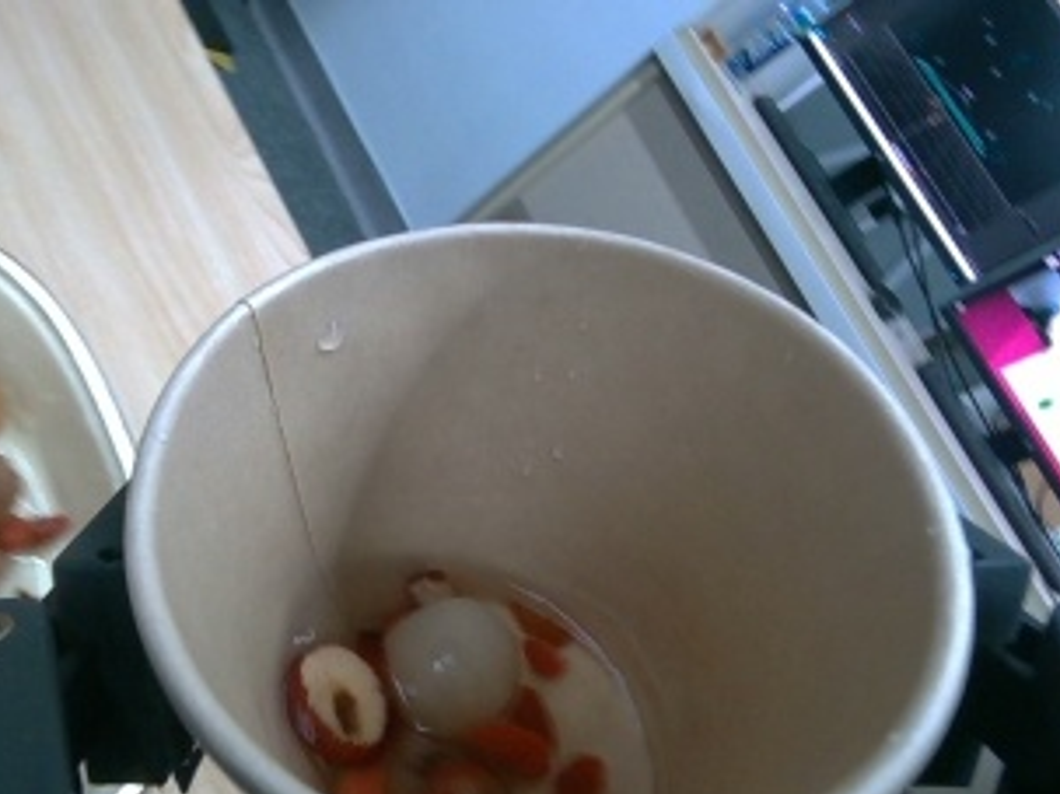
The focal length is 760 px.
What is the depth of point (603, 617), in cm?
12.9
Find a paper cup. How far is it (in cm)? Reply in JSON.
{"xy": [550, 526], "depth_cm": 12.9}
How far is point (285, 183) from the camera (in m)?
1.541
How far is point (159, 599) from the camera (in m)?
0.063
